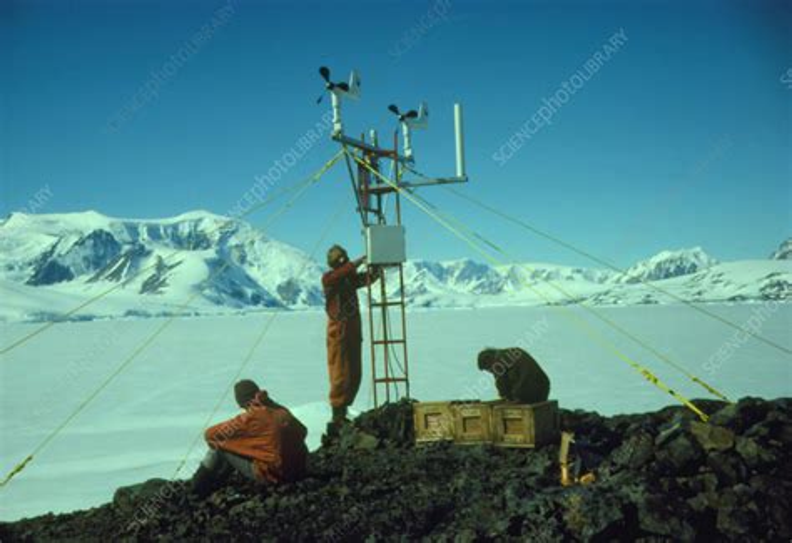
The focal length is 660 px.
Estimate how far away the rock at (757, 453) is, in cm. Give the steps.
Opposite edges: (737, 438), (774, 461)
Physical size ≈ 42.8 cm
Size in pixels = √((774 - 737)² + (461 - 438)²) = 44 px
Distance = focal length × physical size / size in pixels = 660 × 42.8 / 44 = 642.0 cm
